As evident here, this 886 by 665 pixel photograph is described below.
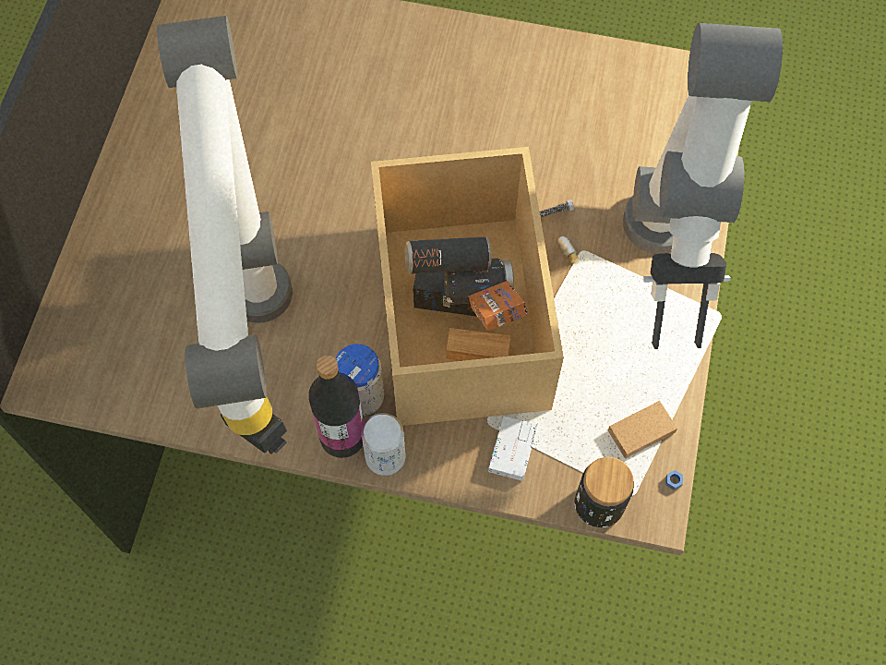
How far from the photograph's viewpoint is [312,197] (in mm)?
2196

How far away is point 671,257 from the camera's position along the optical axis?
69.38 inches

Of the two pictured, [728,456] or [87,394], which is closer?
[87,394]

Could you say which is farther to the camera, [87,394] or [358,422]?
[87,394]

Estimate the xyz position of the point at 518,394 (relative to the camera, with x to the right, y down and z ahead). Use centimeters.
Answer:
(12.1, 10.0, 194.0)

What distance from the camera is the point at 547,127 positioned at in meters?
2.259

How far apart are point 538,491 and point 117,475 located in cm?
113.8

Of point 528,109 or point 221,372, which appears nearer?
point 221,372

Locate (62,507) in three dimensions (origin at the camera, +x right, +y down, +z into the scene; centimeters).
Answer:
(-92.5, 42.5, 292.7)

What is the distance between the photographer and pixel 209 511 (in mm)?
2923

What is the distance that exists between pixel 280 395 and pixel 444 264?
1.209 ft

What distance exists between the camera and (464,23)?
2361mm

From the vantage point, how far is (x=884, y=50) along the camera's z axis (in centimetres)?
350.0

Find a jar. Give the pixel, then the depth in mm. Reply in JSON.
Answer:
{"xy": [604, 491], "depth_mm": 1830}

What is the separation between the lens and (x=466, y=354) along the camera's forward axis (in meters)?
2.028

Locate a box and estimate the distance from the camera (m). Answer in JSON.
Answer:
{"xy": [512, 448], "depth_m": 1.972}

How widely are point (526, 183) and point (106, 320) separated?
765 millimetres

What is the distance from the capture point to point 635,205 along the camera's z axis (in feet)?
6.844

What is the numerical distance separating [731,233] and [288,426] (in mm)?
1667
